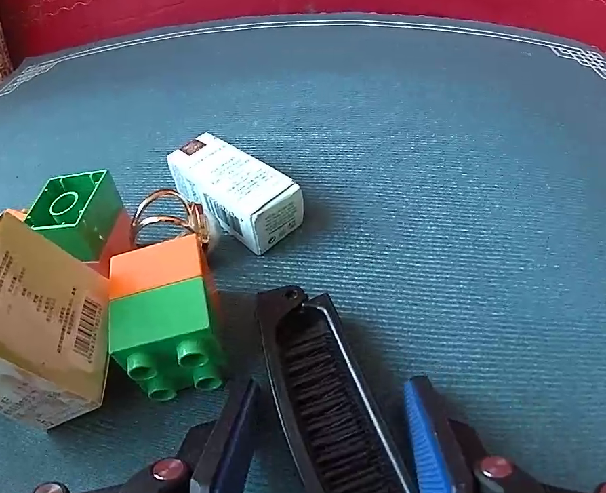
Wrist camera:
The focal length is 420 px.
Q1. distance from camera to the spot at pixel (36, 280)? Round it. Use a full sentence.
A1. Along the camera's viewing axis, the spot at pixel (36, 280) is 10 cm out.

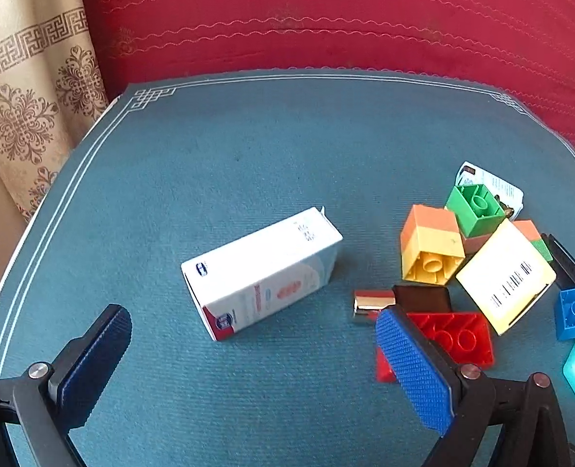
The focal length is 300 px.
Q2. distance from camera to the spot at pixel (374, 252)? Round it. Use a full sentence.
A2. Along the camera's viewing axis, the spot at pixel (374, 252) is 19 cm out.

